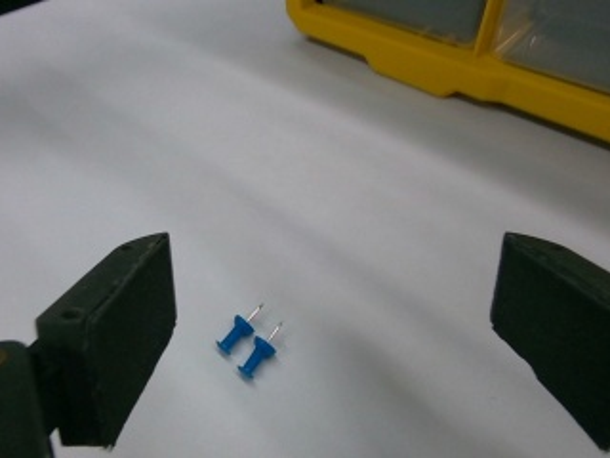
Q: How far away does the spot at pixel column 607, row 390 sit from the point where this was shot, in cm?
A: That's 7.2 centimetres.
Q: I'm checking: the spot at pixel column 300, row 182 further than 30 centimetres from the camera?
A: No.
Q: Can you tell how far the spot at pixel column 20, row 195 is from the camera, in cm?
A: Somewhere near 20.8 centimetres.
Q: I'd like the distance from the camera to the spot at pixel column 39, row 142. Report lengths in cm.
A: It's 23.7 centimetres away.
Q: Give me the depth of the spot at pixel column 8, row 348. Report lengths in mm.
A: The camera is 59 millimetres from the spot at pixel column 8, row 348.
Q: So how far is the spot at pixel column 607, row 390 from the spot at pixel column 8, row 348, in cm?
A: My estimate is 9.7 centimetres.
